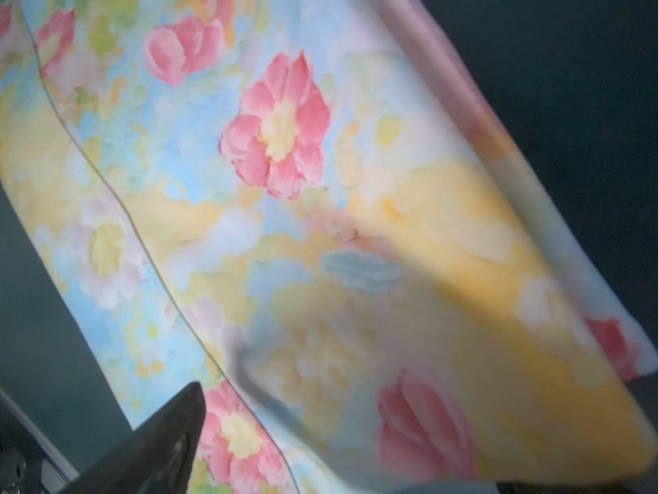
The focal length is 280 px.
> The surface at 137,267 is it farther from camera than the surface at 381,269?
Yes
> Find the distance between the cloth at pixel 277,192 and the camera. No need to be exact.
9 cm
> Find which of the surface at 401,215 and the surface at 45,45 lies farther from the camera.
The surface at 45,45
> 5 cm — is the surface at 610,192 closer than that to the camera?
No
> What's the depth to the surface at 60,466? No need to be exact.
23 cm
